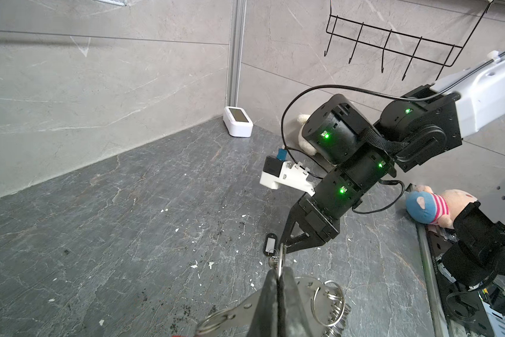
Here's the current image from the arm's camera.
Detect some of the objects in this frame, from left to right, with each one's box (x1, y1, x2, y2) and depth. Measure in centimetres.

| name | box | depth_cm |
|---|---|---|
| white digital clock | [223, 106, 253, 137] | 64.1 |
| plush doll | [406, 186, 477, 229] | 48.8 |

